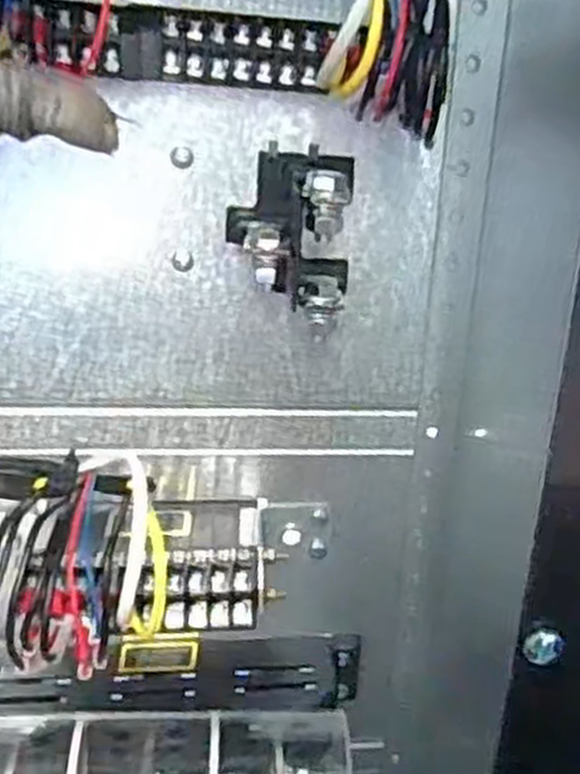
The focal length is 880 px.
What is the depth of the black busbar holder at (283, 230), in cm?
34.3
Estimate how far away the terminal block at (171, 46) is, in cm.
31.6
